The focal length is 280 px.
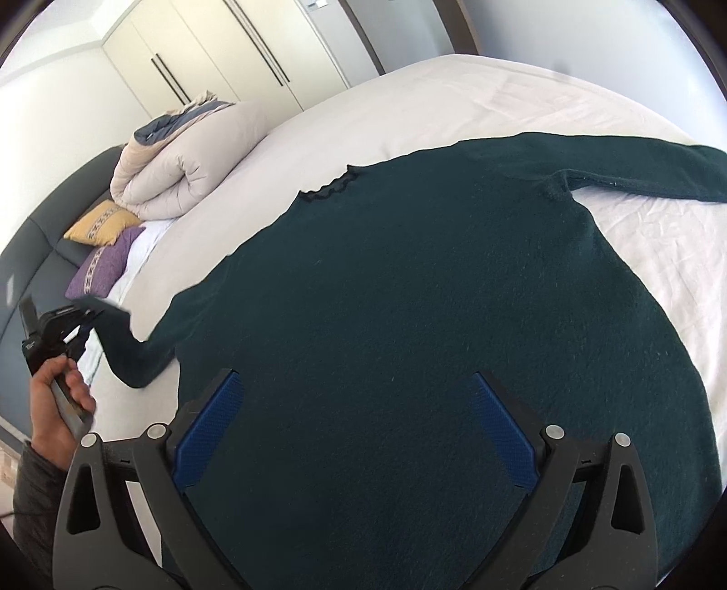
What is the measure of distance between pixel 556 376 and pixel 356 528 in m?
0.16

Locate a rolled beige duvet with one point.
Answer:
[182, 177]

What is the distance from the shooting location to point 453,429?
15.5cm

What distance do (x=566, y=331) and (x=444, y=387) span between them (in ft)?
0.31

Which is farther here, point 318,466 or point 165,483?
point 318,466

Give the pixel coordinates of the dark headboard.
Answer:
[41,245]

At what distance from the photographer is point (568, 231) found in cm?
18.9

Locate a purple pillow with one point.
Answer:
(105, 266)

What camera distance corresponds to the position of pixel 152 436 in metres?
0.06

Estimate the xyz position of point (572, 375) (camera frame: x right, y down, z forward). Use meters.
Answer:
(0.139, 0.048, 0.133)

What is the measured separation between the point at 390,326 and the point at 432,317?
0.115 feet

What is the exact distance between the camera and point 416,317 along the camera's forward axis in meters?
0.22

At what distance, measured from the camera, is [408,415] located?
17.5cm

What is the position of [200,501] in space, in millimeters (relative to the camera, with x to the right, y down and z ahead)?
(-148, 196, 188)

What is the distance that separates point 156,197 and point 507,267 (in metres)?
1.51

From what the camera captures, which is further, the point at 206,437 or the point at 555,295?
the point at 555,295

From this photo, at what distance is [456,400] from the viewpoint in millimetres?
166

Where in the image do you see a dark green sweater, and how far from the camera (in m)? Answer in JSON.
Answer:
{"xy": [432, 318], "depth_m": 0.211}

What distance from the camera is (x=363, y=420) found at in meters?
0.19

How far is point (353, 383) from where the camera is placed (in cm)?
20.9

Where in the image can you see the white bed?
[455,91]

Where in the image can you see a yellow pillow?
[102, 223]

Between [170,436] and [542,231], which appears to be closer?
[170,436]
